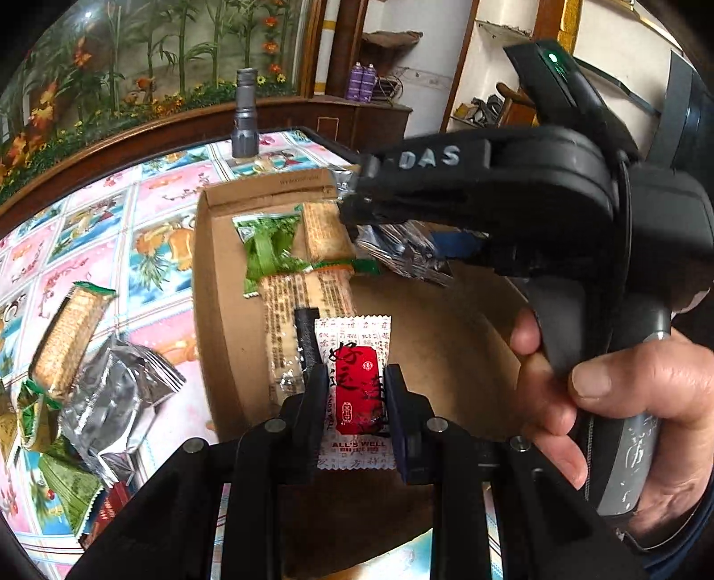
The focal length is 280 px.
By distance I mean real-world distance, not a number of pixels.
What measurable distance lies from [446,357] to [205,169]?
1.342 ft

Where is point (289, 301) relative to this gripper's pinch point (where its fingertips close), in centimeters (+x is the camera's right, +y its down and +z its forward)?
(-4.0, -3.4, 3.2)

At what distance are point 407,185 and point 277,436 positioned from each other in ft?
0.29

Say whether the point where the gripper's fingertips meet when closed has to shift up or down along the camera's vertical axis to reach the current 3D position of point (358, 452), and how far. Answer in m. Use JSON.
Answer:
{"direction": "down", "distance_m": 0.031}

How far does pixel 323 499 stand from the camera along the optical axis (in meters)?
0.11

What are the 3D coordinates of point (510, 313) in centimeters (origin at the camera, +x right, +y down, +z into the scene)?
(12.0, 1.0, 19.1)

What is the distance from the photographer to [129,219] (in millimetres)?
237

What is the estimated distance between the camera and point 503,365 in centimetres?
18.3

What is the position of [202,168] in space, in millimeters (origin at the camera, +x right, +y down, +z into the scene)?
(-238, -204, 339)

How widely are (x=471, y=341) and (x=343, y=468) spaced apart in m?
0.13

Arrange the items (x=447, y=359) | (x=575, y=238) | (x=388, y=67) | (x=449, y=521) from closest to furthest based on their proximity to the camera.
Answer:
(x=449, y=521), (x=575, y=238), (x=447, y=359), (x=388, y=67)

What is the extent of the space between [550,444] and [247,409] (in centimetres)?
14.6

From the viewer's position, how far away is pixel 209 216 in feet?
0.78

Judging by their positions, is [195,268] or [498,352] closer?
[195,268]

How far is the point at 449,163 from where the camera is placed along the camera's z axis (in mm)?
70

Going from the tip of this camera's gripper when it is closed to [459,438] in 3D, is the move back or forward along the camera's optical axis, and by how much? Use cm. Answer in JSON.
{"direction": "back", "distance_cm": 6.1}

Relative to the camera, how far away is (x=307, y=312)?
159 mm

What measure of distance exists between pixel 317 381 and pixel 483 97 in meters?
1.41

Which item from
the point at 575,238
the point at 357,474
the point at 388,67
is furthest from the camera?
the point at 388,67

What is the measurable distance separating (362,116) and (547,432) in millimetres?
1475

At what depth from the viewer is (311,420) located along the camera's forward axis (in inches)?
3.29

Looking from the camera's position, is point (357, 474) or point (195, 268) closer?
point (357, 474)

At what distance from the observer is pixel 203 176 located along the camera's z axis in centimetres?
32.1

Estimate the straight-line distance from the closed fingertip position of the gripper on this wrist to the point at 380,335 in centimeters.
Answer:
2.2

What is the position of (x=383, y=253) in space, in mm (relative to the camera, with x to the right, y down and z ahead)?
(15, -26, 152)

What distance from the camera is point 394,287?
21.6cm

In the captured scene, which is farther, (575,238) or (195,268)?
(195,268)
